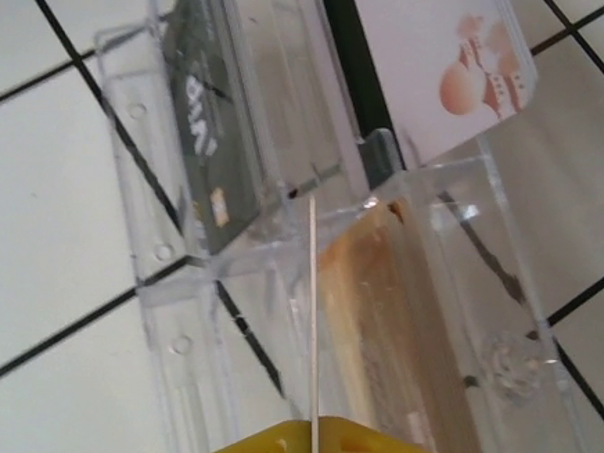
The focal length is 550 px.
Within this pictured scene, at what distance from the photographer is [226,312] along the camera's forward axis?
0.684 feet

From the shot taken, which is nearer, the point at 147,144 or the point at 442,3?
the point at 442,3

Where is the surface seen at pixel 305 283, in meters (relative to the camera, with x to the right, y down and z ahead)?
(0.001, 0.022, 0.211)

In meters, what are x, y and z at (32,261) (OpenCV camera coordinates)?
(-0.104, 0.013, 0.210)

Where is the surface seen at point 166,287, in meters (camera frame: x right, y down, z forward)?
(-0.052, 0.024, 0.210)

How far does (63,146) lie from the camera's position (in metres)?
0.22

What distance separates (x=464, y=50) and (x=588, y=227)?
0.457 ft

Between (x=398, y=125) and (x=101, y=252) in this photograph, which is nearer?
(x=398, y=125)

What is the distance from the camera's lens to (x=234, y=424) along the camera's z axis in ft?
0.65

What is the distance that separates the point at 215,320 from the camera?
0.21m

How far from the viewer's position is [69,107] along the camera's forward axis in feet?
0.75

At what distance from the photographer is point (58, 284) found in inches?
8.22

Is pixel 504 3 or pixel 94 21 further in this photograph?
pixel 94 21

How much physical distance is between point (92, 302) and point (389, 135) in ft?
0.44

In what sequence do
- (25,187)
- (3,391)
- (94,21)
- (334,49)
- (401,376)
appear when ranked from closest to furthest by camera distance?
(401,376) → (334,49) → (3,391) → (25,187) → (94,21)

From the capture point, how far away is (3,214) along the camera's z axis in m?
0.21

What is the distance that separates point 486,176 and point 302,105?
0.10 metres

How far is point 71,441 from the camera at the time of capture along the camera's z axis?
0.19 m

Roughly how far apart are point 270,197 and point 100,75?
130 millimetres

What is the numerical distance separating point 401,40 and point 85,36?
158mm

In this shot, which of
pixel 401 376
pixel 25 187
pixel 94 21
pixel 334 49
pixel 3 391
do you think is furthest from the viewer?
pixel 94 21

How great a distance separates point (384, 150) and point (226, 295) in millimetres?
97

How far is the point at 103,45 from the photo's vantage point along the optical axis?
0.778 ft
